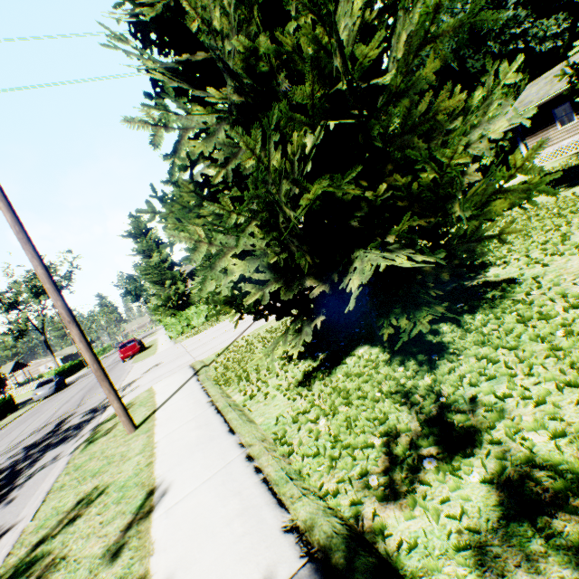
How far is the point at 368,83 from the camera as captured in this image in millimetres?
3293

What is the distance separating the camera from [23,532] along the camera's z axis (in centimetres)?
420

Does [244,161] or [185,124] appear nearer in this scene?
[244,161]

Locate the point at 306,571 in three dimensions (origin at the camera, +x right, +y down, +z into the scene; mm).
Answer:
(112, 1881, 1933)

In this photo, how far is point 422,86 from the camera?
272 centimetres

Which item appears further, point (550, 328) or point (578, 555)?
point (550, 328)

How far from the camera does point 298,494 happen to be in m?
2.57

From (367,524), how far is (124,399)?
10.5 meters

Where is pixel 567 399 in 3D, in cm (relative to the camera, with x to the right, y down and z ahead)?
(228, 90, 238)

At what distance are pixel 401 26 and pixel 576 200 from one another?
845 centimetres

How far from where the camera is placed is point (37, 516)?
177 inches

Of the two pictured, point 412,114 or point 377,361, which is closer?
point 412,114

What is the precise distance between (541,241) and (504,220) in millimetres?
4571

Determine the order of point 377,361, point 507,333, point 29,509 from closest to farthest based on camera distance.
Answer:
point 507,333, point 377,361, point 29,509

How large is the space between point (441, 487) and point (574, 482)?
79cm

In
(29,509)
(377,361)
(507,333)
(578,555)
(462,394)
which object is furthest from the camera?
(29,509)

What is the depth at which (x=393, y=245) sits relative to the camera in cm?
333

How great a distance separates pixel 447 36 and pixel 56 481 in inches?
343

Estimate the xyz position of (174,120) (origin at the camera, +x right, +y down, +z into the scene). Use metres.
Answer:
(-1.26, -1.84, 3.15)

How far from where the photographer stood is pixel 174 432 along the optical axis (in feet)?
17.0

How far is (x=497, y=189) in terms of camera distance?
2914 mm

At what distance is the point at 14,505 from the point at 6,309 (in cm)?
5584

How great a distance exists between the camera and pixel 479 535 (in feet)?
5.82
